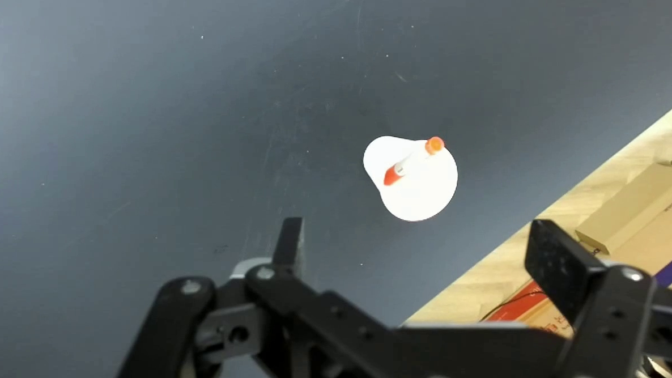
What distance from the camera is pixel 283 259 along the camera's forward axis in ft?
0.412

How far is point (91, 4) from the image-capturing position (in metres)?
0.423

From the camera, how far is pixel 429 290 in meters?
0.633

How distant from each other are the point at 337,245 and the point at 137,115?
29.3 centimetres

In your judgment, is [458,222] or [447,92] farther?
[458,222]

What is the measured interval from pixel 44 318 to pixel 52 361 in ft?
0.205

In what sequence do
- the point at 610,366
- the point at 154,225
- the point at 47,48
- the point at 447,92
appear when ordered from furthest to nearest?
the point at 447,92 → the point at 154,225 → the point at 47,48 → the point at 610,366

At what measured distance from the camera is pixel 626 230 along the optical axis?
1.619 m

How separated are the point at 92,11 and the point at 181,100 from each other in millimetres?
118

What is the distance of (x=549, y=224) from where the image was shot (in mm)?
147

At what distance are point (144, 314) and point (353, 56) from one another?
416 millimetres

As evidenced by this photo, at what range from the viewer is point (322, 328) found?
0.284ft

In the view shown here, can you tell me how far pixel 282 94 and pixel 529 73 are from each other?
0.336 meters

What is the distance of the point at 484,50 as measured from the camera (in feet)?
1.755

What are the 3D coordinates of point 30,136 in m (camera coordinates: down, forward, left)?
(-0.056, 0.446, 0.324)

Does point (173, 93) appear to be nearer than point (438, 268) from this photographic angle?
Yes

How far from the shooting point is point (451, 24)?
514 millimetres

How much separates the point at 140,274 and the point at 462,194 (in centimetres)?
44.1

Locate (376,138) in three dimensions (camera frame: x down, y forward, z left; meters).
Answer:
(-0.065, 0.537, -0.052)

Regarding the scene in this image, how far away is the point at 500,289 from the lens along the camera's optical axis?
1838 mm

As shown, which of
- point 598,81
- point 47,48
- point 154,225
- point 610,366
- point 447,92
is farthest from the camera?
point 598,81

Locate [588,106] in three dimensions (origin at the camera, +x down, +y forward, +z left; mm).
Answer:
(-120, 600, -367)

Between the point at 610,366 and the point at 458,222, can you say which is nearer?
the point at 610,366
